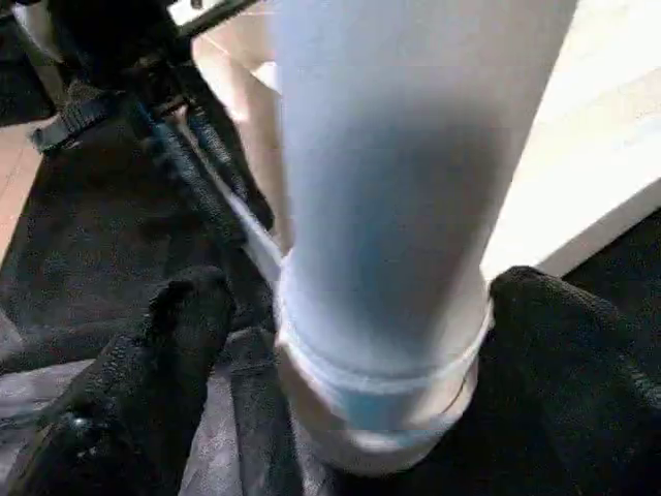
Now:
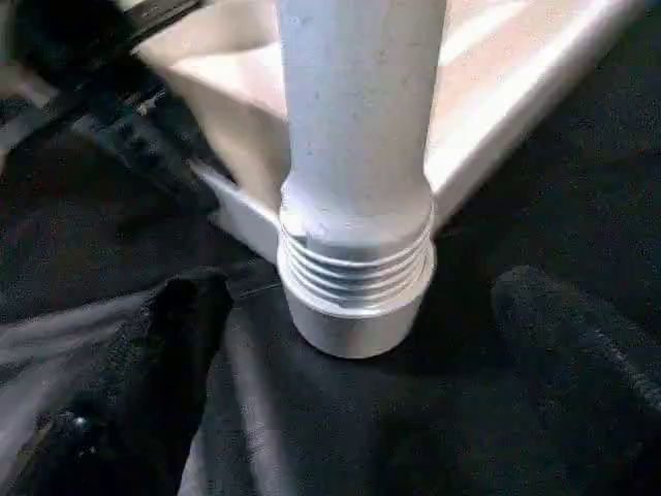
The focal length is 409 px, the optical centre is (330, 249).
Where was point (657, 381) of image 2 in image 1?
on the gripper
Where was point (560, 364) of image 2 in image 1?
on the gripper
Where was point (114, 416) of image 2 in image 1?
on the gripper
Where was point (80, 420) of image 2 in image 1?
on the gripper
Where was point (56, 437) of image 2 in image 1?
on the gripper
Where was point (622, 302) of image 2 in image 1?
out of view
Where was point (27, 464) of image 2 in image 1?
on the gripper
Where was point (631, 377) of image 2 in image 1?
on the gripper
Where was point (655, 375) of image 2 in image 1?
on the gripper
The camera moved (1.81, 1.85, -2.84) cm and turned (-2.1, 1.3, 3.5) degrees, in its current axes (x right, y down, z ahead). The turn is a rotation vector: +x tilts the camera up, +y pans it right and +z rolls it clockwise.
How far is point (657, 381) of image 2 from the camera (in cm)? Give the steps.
Same point in image 1: it moves with the camera, so can't triangulate
Estimated depth ≈ 5.9 cm
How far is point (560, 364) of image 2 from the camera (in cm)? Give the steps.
Same point in image 1: it moves with the camera, so can't triangulate
Estimated depth ≈ 7.4 cm
